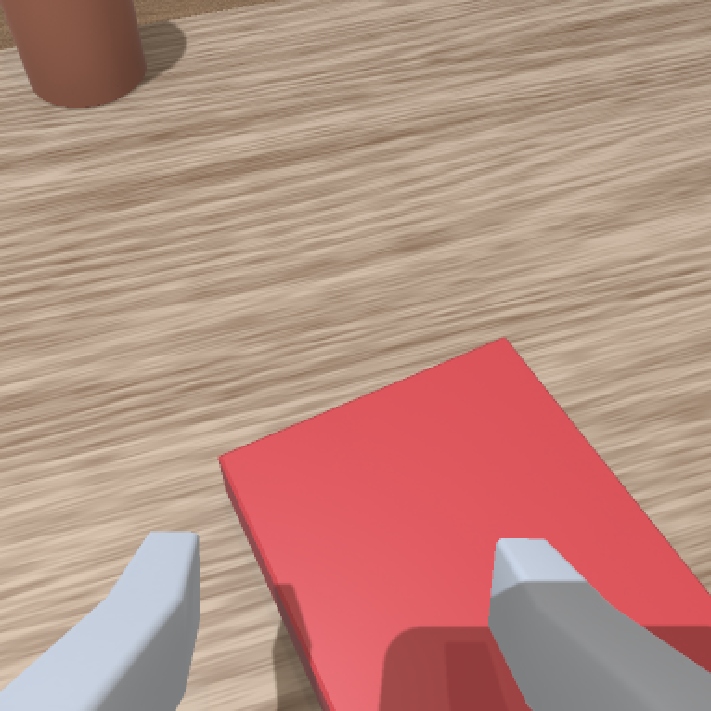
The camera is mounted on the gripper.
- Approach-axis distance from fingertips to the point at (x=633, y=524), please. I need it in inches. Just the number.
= 1.7
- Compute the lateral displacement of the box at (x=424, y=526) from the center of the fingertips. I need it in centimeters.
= 2.0 to the right
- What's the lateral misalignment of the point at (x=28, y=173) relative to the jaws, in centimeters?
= 9.9 to the left
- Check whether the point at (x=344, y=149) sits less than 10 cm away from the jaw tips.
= No
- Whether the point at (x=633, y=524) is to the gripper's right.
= Yes
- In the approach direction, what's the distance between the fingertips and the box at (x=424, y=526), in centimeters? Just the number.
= 4.3
